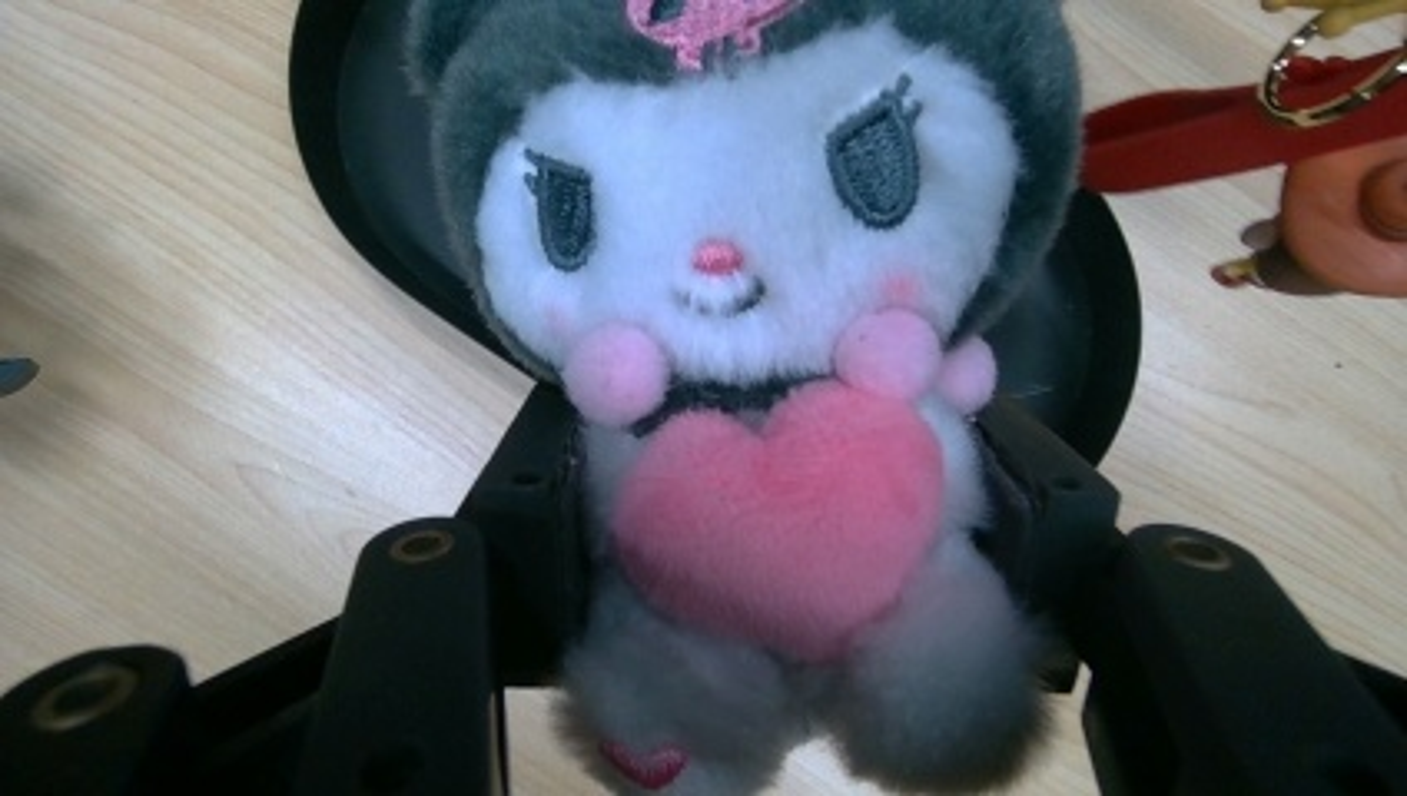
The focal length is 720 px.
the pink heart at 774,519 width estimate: 1.2in
